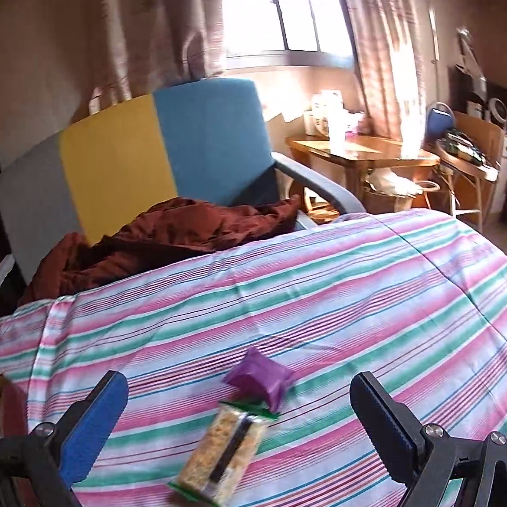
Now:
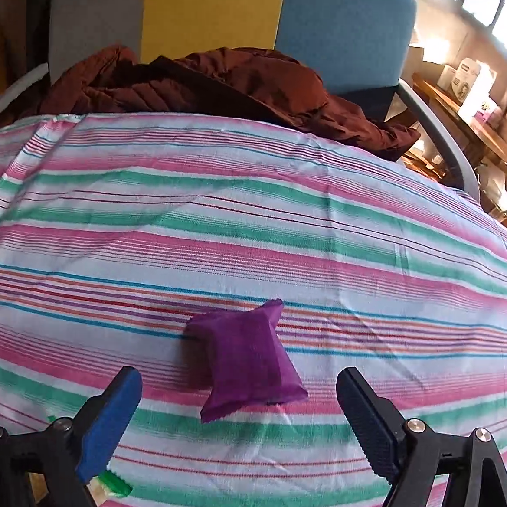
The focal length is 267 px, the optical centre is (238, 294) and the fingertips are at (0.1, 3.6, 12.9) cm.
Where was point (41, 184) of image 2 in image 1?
[73, 343]
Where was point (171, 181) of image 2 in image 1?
[151, 317]
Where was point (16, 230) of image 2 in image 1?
[70, 371]
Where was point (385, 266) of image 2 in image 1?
[283, 303]
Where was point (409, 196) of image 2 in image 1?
[290, 253]
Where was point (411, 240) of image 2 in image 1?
[297, 278]
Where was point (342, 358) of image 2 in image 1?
[273, 358]
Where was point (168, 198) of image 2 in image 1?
[153, 326]
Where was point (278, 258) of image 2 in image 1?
[220, 330]
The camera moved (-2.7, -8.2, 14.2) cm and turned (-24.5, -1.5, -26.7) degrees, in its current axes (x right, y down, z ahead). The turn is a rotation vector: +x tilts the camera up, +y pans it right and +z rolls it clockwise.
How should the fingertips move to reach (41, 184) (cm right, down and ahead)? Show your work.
In image 1: (73, 343)
Lens distortion: too large to triangulate
Depth by eye ~ 18.7 cm
Right of the camera ~ -18.8 cm
Down from the camera ~ -10.5 cm
Offset = (right, down, depth) - fingertips = (-18.8, -10.5, 18.7) - (0.1, 3.6, 12.9) = (-18.9, -14.1, 5.8) cm
Would the fingertips close on that exact spot? no
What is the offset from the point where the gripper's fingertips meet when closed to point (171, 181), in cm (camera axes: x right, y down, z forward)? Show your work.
In image 1: (151, 317)
Lens distortion: too large to triangulate
Depth by eye ~ 20.1 cm
Right of the camera ~ -5.5 cm
Down from the camera ~ -9.3 cm
Offset = (right, down, depth) - fingertips = (-5.5, -9.3, 20.1) - (0.1, 3.6, 12.9) = (-5.6, -12.9, 7.2) cm
Would the fingertips close on that exact spot? no
